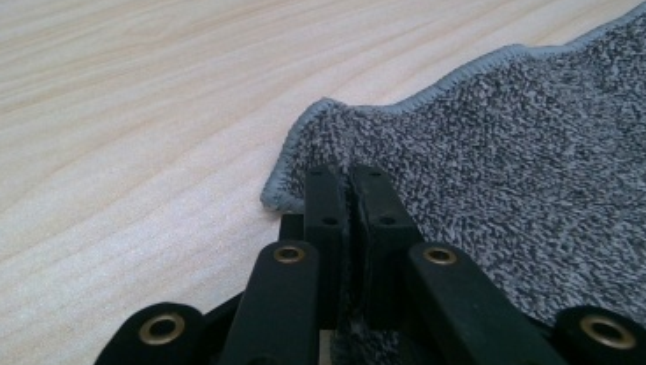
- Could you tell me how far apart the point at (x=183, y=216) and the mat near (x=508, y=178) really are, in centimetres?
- Around 9.4 cm.
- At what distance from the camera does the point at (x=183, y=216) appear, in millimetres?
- Around 115 mm.
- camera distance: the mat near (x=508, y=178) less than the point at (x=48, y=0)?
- Yes.
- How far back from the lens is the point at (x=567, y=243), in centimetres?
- Around 9.5 cm.
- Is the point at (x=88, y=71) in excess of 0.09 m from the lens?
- Yes.
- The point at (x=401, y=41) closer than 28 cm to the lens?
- Yes.
